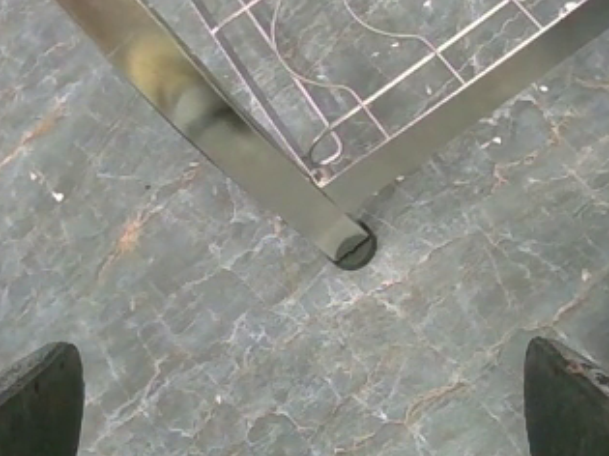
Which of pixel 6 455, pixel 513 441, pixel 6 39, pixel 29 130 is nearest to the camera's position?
pixel 6 455

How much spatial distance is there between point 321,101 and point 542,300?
0.492 feet

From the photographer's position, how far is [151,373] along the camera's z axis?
0.410m

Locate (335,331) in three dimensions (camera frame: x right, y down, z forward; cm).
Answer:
(1.4, 4.7, 38.1)

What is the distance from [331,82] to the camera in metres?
0.424

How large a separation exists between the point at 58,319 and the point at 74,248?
0.039 m

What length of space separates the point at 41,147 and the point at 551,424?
1.346 ft

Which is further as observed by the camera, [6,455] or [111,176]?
[111,176]

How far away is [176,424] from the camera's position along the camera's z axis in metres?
0.396

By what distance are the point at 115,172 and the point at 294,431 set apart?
0.179 m

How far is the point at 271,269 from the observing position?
40.4cm

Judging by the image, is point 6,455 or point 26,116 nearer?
point 6,455

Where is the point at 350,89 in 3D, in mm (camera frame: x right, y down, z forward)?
(23, -68, 418)

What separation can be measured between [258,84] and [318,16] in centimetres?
4.7

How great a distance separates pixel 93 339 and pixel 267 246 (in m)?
0.105

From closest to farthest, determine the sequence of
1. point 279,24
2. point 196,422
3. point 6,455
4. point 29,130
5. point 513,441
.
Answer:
point 6,455 → point 513,441 → point 196,422 → point 279,24 → point 29,130

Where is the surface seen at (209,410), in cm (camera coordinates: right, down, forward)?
(-4.5, 8.6, 39.2)

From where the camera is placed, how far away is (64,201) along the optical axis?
466 mm

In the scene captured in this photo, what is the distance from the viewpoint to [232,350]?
397 mm

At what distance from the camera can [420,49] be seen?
411mm

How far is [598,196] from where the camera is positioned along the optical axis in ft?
1.164

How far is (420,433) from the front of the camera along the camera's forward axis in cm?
35.2

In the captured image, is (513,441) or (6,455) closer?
(6,455)
